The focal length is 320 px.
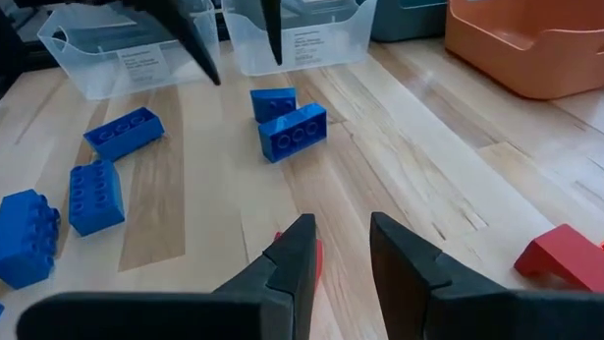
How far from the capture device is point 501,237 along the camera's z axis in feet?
0.729

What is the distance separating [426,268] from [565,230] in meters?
0.182

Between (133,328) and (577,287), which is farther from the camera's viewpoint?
(577,287)

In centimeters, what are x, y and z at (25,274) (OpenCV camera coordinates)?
(-18.3, 6.9, 21.4)

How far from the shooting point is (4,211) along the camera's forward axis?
231 millimetres

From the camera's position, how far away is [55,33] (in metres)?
0.399

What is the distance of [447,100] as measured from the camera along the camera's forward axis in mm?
358

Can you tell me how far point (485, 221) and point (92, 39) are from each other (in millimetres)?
558

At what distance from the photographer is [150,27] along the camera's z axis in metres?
0.488

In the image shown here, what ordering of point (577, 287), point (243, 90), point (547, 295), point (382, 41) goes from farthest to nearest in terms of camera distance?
point (382, 41), point (243, 90), point (577, 287), point (547, 295)

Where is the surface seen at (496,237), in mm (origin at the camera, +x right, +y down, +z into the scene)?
(139, 48, 223)

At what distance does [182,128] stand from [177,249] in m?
0.160

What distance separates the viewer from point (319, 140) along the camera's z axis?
316mm

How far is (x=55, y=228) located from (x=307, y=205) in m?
0.196

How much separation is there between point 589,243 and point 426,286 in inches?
7.47

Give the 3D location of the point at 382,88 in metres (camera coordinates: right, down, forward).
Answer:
(0.097, -0.098, 0.386)

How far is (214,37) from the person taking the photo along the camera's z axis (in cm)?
41.7

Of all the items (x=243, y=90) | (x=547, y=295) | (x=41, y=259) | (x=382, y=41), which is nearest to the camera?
(x=547, y=295)

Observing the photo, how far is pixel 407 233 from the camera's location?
3.41 inches

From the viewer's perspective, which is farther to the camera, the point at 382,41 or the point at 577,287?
the point at 382,41

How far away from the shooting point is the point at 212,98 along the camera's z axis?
0.393 m

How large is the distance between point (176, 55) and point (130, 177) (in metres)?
0.183

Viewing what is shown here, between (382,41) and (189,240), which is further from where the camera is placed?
(382,41)
